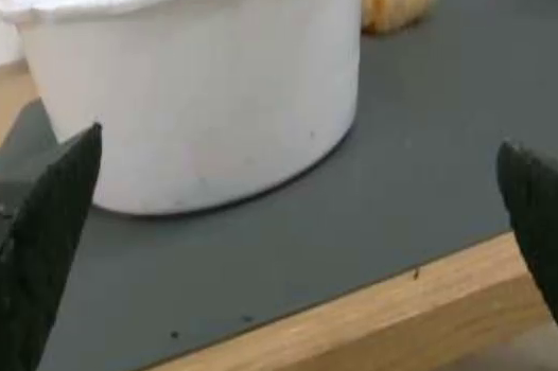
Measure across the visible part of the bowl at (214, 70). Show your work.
True size ≈ 17.2 cm
Opposite edges: (49, 116), (358, 32)
Size in pixels = √((358 − 49)² + (116 − 32)²) = 320 px
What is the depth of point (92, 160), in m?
0.126
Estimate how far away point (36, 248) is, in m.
0.098
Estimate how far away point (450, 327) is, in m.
0.203
